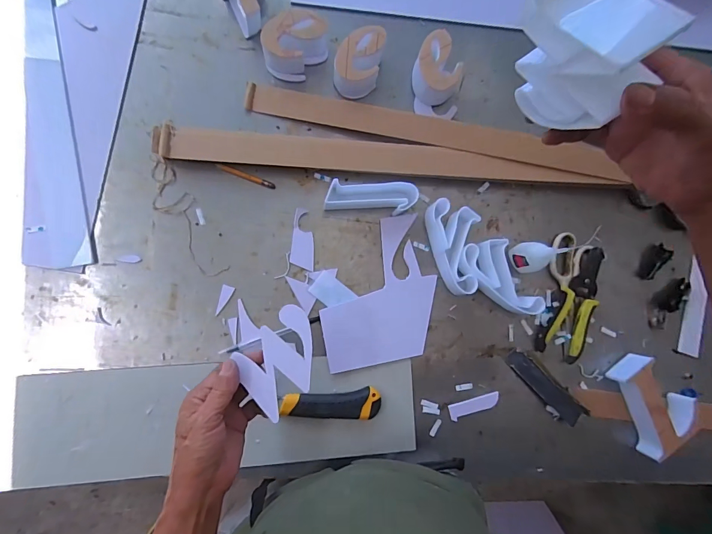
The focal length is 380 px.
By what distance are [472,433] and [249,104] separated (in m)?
0.577

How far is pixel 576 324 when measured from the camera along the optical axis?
56.7cm

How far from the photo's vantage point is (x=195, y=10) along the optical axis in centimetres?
56.1

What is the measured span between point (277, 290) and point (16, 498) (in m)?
1.207

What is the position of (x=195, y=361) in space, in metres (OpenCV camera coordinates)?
(-0.216, 0.127, 0.508)

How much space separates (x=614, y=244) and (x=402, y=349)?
14.67 inches

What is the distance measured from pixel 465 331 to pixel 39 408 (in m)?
0.569

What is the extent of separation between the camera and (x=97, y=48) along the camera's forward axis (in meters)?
0.531

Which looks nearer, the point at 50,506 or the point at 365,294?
the point at 365,294

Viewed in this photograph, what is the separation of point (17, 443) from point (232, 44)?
0.608 metres

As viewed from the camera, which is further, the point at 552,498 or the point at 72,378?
the point at 552,498

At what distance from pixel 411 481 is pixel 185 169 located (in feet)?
1.630

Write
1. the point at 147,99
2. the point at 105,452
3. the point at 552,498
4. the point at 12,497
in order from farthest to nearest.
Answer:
the point at 552,498
the point at 12,497
the point at 147,99
the point at 105,452

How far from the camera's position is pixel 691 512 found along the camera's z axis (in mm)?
1238

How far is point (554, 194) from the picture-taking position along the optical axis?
23.18 inches

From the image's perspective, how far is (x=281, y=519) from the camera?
355mm

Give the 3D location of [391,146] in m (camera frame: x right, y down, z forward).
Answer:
(0.053, -0.179, 0.562)

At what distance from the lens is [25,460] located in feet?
1.539

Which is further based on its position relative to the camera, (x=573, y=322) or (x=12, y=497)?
(x=12, y=497)

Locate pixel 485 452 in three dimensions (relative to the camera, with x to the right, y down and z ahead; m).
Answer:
(0.187, 0.267, 0.543)

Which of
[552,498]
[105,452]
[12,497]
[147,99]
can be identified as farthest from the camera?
[552,498]

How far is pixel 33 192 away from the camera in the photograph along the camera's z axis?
19.77 inches

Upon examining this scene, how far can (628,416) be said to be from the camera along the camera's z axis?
57.5cm
